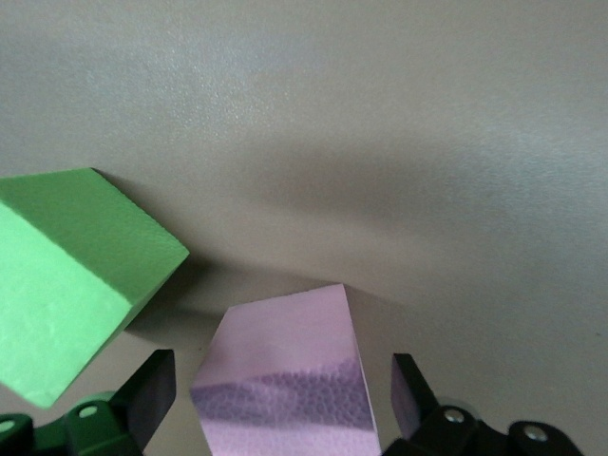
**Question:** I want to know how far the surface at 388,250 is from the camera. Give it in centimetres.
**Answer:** 17.6 cm.

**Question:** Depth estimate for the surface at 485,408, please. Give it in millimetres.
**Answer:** Close to 197 mm.

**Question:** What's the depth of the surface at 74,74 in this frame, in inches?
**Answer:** The surface at 74,74 sits about 6.2 in away.

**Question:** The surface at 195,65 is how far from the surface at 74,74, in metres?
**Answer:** I'd say 0.053 m.

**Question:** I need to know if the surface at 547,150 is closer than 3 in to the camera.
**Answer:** no

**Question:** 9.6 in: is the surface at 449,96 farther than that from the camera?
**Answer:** no

